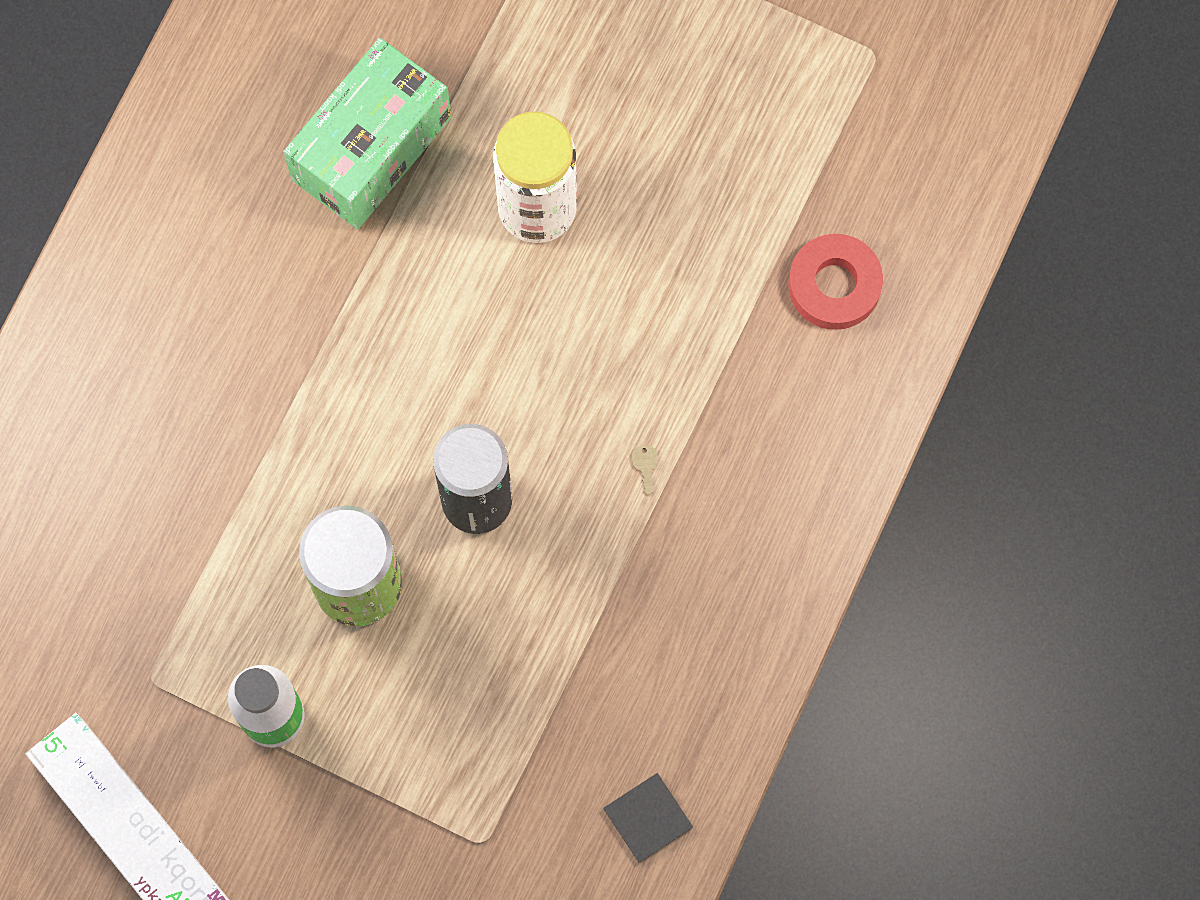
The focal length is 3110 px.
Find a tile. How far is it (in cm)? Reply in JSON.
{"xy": [648, 817], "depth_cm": 227.5}
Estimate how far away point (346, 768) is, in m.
2.285
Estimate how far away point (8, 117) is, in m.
3.150
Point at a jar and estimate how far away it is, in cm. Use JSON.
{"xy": [535, 177], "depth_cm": 224.6}
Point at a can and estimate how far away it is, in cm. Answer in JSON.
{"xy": [473, 478], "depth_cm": 220.0}
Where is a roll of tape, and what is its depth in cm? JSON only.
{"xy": [844, 257], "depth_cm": 236.2}
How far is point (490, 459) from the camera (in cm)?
220.3
